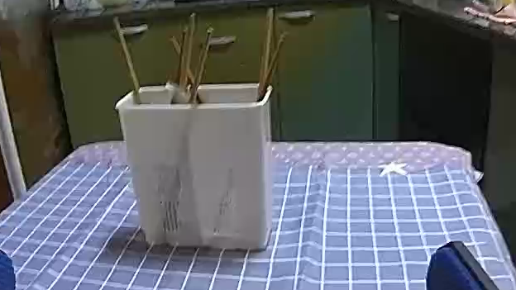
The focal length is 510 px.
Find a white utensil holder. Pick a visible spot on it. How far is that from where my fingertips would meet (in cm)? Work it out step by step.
Where the fingertips would meet: pixel (218, 253), depth ≈ 12.9 cm
White utensil holder: pixel (198, 161), depth ≈ 48.4 cm
Forward = object depth − fingertip depth = 48.4 − 12.9 = 35.5 cm
Right of the fingertips ≈ -1.6 cm
Down from the fingertips ≈ 1.0 cm
Total distance = √(forward² + right² + down²) = √(35.5² + (-1.6)² + 1.0²) = 35.6 cm
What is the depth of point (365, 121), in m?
2.118
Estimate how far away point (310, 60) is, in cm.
201.1
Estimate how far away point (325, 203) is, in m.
0.579
